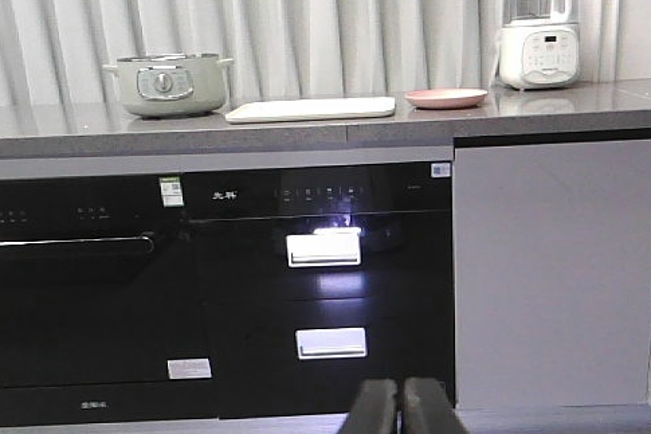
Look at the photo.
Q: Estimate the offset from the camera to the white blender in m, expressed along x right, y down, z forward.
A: [0.364, -0.595, 1.748]
